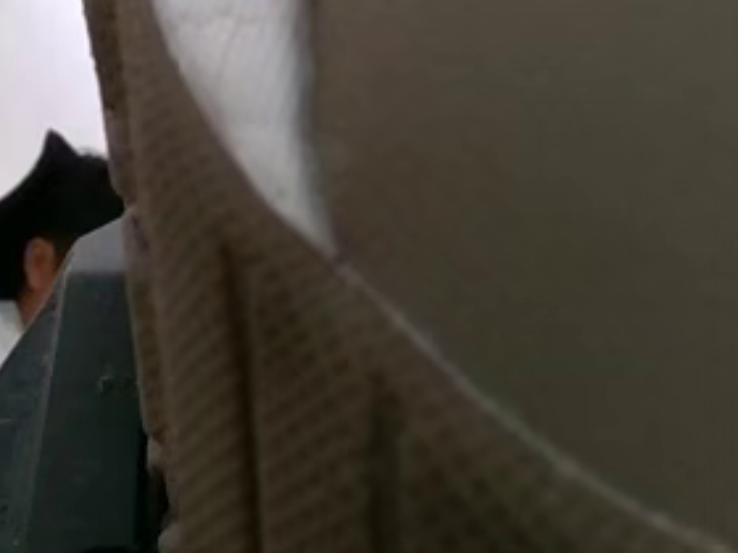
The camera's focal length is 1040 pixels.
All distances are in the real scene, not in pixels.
- Straight-line distance, pixel (412,362) to pixel (462,214)? Reply in plain English.
- I'd say 1.0 centimeters.
- I want to know how far pixel (491,422) is from pixel (378,496). Reply in plain English.
- ~0.8 centimeters
- What's the distance from my viewpoint to pixel (412,362)? Reply in plain English.
- Roughly 6.4 centimeters from the viewpoint.
